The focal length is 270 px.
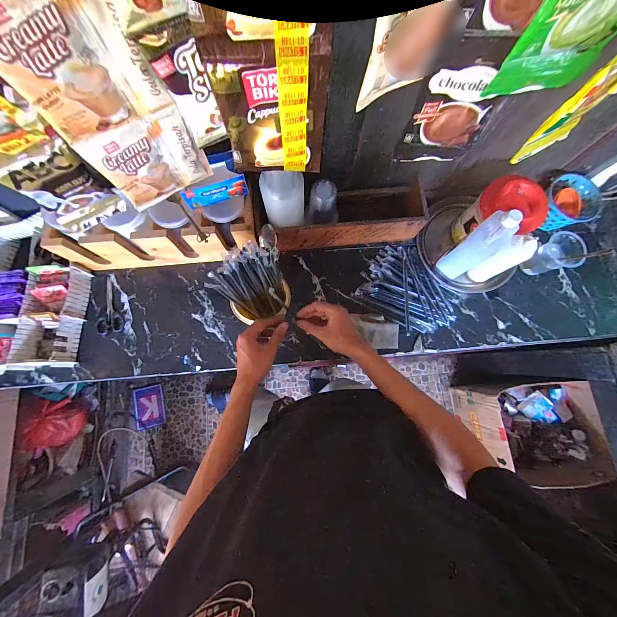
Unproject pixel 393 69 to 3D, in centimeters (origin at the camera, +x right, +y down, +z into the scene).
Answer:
(7.7, -21.7, 24.9)

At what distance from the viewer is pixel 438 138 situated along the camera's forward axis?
0.326m

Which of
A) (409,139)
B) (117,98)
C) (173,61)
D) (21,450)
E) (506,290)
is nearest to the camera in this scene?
(173,61)

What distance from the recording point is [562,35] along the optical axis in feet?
0.713

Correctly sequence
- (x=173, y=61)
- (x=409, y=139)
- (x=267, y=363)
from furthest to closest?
(x=267, y=363) > (x=409, y=139) > (x=173, y=61)

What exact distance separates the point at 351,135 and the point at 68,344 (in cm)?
80.9

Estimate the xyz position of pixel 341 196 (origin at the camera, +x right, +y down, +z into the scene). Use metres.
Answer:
(0.089, -0.304, 0.746)

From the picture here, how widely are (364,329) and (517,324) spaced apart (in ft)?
1.365

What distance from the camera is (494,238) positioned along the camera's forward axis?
55.9 cm

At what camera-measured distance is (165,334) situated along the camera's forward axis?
2.325 feet

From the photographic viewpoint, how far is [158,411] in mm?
1313

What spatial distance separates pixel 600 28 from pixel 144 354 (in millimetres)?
870

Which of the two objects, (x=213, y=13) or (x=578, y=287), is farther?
(x=578, y=287)

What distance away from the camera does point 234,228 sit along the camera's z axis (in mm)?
618

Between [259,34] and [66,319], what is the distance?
74.1cm

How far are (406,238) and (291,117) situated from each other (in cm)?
56.5

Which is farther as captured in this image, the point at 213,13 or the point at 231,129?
the point at 231,129

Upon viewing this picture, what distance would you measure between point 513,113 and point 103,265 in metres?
0.990

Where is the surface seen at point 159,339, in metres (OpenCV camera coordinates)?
(-0.383, 0.080, 0.704)

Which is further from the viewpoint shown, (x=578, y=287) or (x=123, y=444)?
(x=123, y=444)

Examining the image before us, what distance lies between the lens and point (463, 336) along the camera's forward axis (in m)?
0.722

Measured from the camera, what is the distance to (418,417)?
427mm

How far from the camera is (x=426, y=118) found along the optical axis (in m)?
0.304
